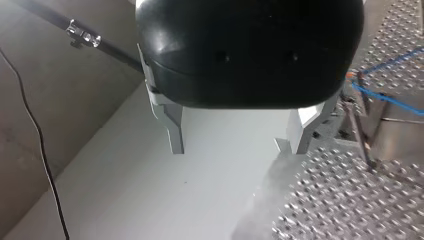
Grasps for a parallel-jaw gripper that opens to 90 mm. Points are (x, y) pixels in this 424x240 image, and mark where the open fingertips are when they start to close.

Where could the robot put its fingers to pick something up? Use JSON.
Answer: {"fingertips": [[326, 108], [386, 105]]}

